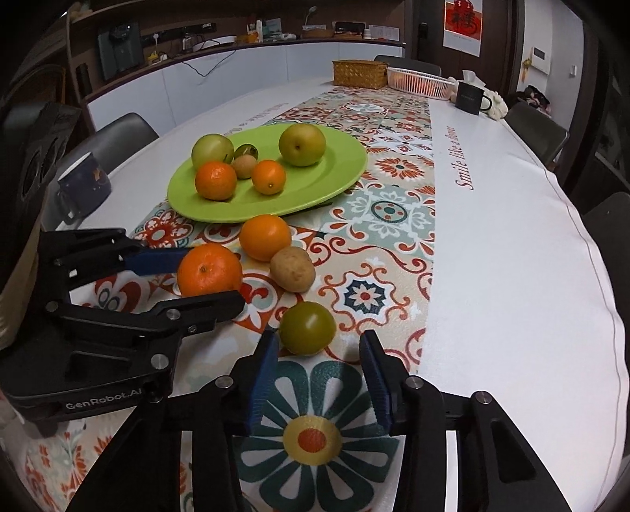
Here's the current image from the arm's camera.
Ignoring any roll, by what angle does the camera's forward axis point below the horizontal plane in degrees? 49 deg.
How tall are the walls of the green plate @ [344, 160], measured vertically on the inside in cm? 1.6 centimeters.
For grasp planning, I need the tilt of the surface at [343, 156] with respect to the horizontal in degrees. 19 deg.
